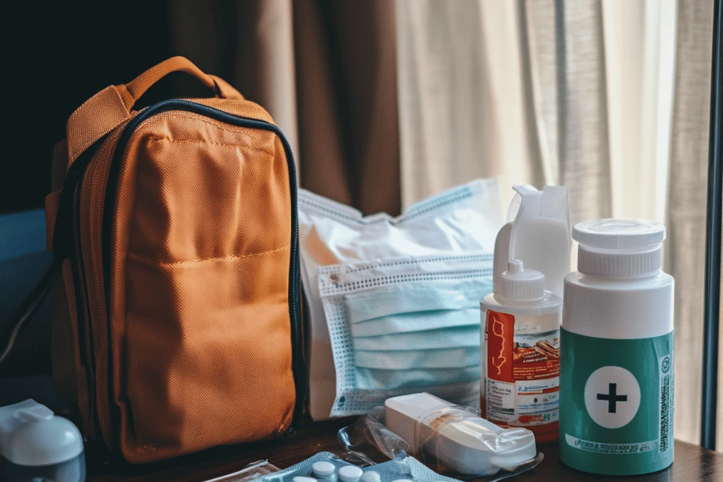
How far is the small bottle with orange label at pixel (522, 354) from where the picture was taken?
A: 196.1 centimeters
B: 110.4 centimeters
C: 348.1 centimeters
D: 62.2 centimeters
D
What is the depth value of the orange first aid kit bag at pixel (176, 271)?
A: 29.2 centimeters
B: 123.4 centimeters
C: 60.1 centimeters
C
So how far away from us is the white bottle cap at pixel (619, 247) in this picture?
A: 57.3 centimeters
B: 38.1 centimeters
A
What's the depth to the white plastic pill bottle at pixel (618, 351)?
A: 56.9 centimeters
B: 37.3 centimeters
A
